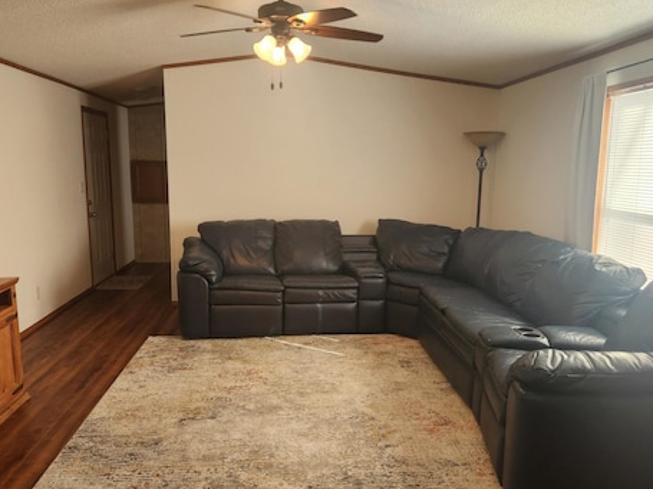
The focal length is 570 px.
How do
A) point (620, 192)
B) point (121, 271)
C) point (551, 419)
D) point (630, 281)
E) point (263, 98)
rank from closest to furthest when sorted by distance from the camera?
1. point (551, 419)
2. point (630, 281)
3. point (620, 192)
4. point (263, 98)
5. point (121, 271)

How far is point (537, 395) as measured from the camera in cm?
224

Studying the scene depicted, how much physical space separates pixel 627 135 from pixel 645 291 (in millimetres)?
1380

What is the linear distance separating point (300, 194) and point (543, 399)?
4.09 metres

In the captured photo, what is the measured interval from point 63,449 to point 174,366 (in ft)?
4.20

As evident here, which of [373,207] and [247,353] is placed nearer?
[247,353]

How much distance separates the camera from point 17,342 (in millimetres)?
3453

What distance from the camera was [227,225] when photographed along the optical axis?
547 centimetres

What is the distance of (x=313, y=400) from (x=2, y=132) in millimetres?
3238

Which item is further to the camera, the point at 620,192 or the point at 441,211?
the point at 441,211

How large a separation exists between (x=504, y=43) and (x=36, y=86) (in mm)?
4004

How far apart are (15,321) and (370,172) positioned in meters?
3.75

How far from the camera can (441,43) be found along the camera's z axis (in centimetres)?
452

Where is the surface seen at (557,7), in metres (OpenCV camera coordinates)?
(1.31, -1.33, 3.33)

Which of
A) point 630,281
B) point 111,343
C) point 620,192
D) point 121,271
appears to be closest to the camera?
point 630,281

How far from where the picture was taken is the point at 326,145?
5.98m

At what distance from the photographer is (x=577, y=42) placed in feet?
13.4

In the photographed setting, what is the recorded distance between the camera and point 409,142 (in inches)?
240

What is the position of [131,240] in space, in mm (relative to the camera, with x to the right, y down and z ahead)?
(-2881, -57, 8401)

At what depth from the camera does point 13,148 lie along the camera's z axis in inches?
185

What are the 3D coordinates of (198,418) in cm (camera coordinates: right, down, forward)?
(-75, 102, 327)

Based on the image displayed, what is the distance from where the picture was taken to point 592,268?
348 centimetres

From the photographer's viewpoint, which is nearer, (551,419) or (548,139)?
(551,419)
